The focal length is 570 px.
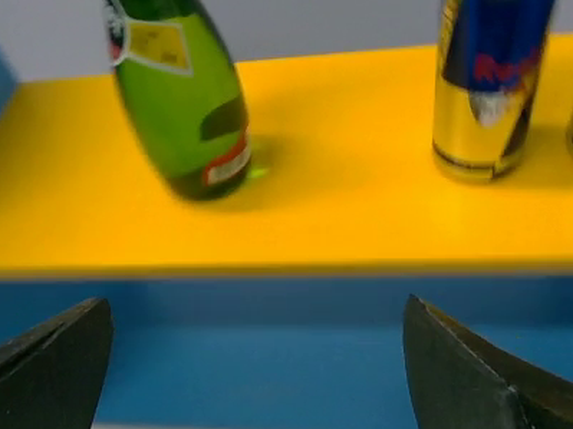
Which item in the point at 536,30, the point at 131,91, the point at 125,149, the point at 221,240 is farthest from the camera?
the point at 125,149

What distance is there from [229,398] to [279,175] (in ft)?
0.921

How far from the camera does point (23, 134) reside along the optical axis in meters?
0.431

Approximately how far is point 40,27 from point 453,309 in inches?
21.02

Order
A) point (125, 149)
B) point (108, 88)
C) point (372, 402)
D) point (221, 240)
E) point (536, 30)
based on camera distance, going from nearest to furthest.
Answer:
1. point (536, 30)
2. point (221, 240)
3. point (125, 149)
4. point (108, 88)
5. point (372, 402)

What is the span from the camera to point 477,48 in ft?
0.883

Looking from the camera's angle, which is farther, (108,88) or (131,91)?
(108,88)

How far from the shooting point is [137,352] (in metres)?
0.590

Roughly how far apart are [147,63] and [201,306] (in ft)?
1.252

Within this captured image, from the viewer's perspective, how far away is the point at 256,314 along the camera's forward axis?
0.601 meters

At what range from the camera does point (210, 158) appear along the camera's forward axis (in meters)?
0.327

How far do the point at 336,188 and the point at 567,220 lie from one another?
0.128 meters

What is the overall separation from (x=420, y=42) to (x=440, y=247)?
0.359m

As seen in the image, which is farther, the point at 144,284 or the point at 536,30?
the point at 144,284

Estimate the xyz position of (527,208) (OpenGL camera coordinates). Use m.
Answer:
(0.133, 0.003, -0.313)

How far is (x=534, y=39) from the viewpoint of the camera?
266 mm

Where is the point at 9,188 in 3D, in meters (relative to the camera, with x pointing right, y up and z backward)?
(-0.195, 0.018, -0.392)

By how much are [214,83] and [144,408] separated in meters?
0.373

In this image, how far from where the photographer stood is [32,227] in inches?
14.27

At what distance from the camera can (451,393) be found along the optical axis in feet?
0.344

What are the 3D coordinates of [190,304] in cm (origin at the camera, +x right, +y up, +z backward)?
(-10.7, -10.1, -62.1)

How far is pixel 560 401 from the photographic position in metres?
0.079

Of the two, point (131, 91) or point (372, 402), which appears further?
point (372, 402)
